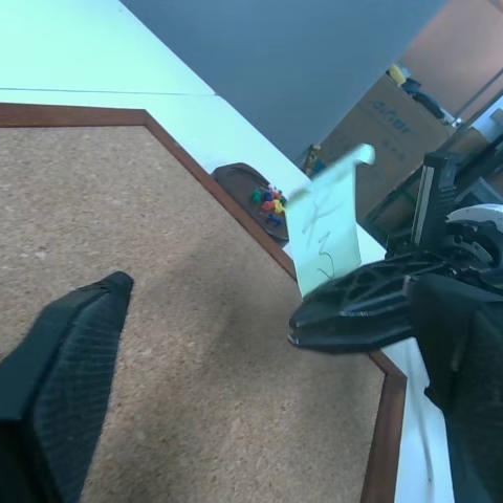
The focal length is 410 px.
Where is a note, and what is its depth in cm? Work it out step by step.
Pixel: (324, 224)
Opposite edges: (286, 213), (356, 222)
Apparent span = √((356 - 286)² + (222 - 213)²) = 71 px
Physical span ≈ 3.1 cm
Distance from the camera = focal length · physical span / apparent span = 410 · 3.1 / 71 = 17.9 cm
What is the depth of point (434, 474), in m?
0.253
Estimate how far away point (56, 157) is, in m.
0.225
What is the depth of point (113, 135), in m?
0.280
